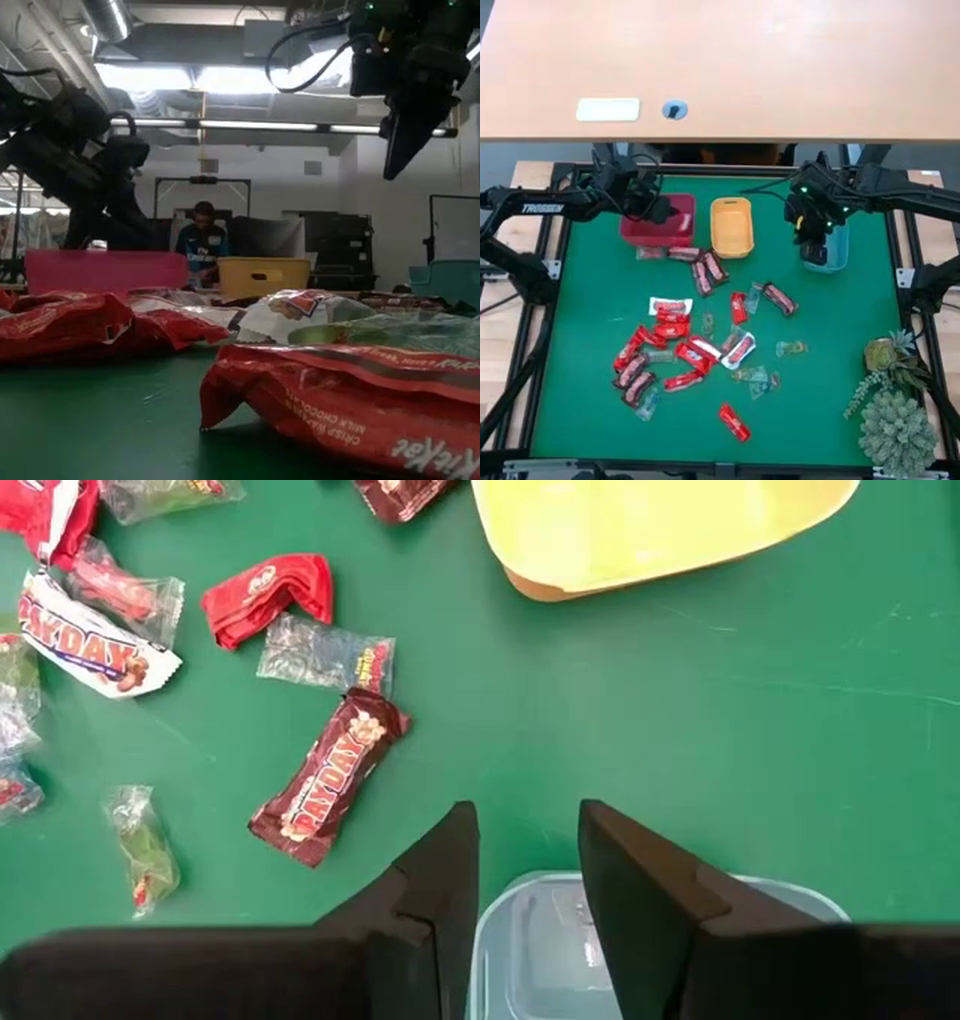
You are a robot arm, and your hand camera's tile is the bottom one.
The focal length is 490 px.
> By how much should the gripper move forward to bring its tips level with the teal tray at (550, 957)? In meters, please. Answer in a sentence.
The axial distance from the jaws to the teal tray at (550, 957) is 0.103 meters.
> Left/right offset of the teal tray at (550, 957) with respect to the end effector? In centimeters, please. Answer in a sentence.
Compared with the fingertips, the teal tray at (550, 957) sits off to the side by 2.7 centimeters right.
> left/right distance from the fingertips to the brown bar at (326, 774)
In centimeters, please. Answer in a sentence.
Centering the tool tip on the brown bar at (326, 774) calls for a sideways translation of 8.6 centimeters left.
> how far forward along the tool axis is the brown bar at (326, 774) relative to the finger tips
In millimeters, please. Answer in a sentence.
The approach-axis offset between the TCP and the brown bar at (326, 774) is 128 millimeters.
